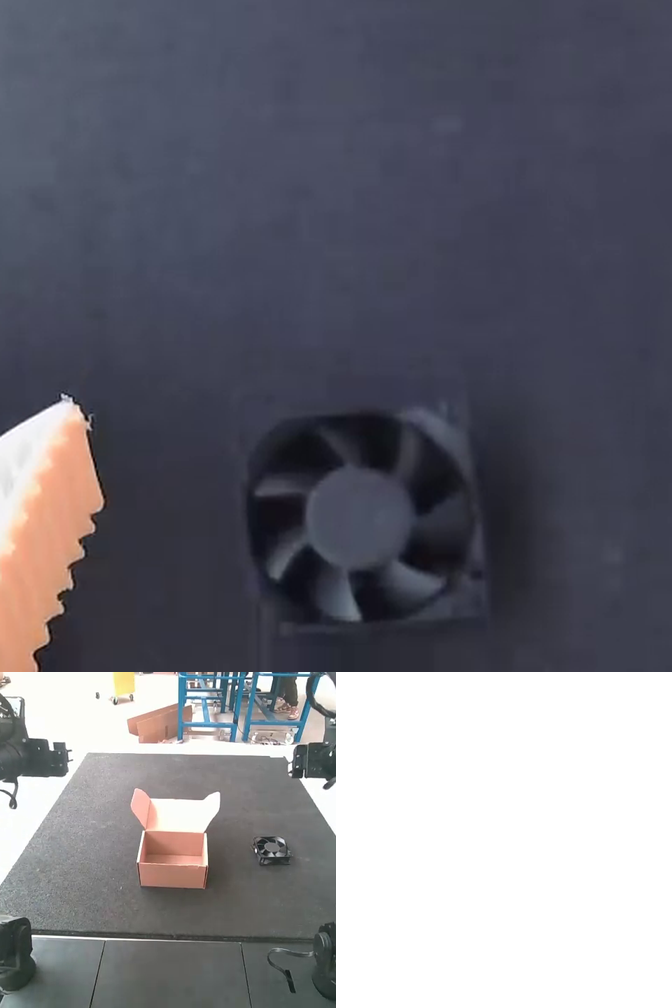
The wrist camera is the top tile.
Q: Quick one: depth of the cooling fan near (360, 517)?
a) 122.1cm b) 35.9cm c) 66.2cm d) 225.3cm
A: b)
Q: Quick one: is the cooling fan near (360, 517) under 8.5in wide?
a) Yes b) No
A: a)
